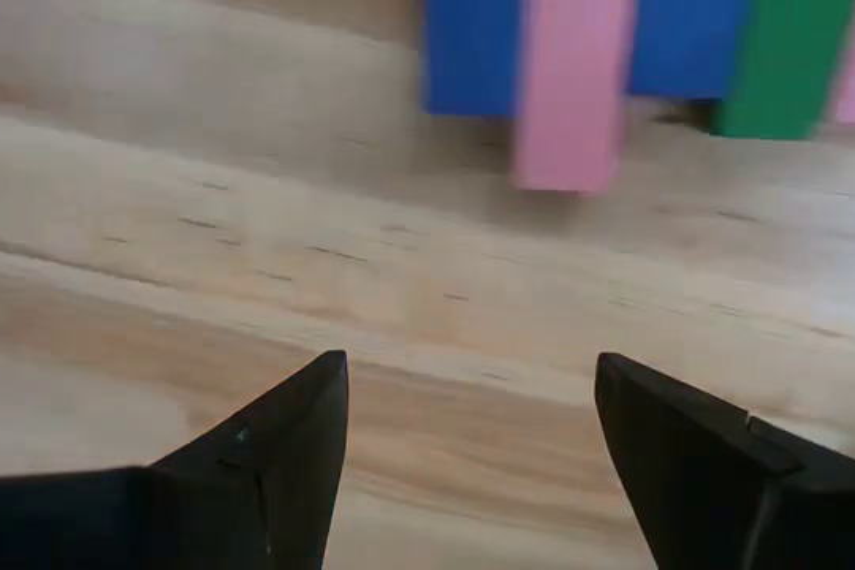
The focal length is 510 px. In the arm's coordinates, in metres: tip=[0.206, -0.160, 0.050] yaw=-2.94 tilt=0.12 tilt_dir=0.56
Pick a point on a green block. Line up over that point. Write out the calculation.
Green block: pixel (795, 34)
Spot straight below the gripper: (493, 268)
Gap right in the image ≈ 0.070 m
Gap up in the image ≈ 0.068 m
Image right, in the arm's axes = (cos(yaw), sin(yaw)) = (cos(-2.94), sin(-2.94)) = (-0.980, -0.200)
Image up, in the arm's axes = (-sin(yaw), cos(yaw)) = (0.200, -0.980)
Move = gap right * image right + gap up * image up = 0.070 * (-0.980, -0.200) + 0.068 * (0.200, -0.980) = (-0.055, -0.081) m
New position = tip + move = (0.206, -0.160) + (-0.055, -0.081) = (0.151, -0.241) m
Distance to move = sqrt((-0.055)^2 + (-0.081)^2) = 0.098 m
Already lined up (within 0.02 m)? 0.098 >= 0.02, so no
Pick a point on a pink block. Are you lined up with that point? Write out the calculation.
Pink block: pixel (577, 41)
Spot straight below the gripper: (493, 268)
Gap right in the image ≈ 0.019 m
Gap up in the image ≈ 0.066 m
Image right, in the arm's axes = (cos(yaw), sin(yaw)) = (cos(-2.94), sin(-2.94)) = (-0.980, -0.200)
Image up, in the arm's axes = (-sin(yaw), cos(yaw)) = (0.200, -0.980)
Move = gap right * image right + gap up * image up = 0.019 * (-0.980, -0.200) + 0.066 * (0.200, -0.980) = (-0.005, -0.068) m
New position = tip + move = (0.206, -0.160) + (-0.005, -0.068) = (0.201, -0.228) m
Distance to move = sqrt((-0.005)^2 + (-0.068)^2) = 0.068 m
Lined up (within 0.02 m)? 0.068 >= 0.02, so no
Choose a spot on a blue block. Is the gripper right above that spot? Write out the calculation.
Blue block: pixel (471, 32)
Spot straight below the gripper: (493, 268)
Gap right in the image ≈ -0.008 m
Gap up in the image ≈ 0.068 m
Image right, in the arm's axes = (cos(yaw), sin(yaw)) = (cos(-2.94), sin(-2.94)) = (-0.980, -0.200)
Image up, in the arm's axes = (-sin(yaw), cos(yaw)) = (0.200, -0.980)
Move = gap right * image right + gap up * image up = -0.008 * (-0.980, -0.200) + 0.068 * (0.200, -0.980) = (0.021, -0.065) m
New position = tip + move = (0.206, -0.160) + (0.021, -0.065) = (0.227, -0.225) m
Distance to move = sqrt(0.021^2 + (-0.065)^2) = 0.068 m
Lined up (within 0.02 m)? 0.068 >= 0.02, so no
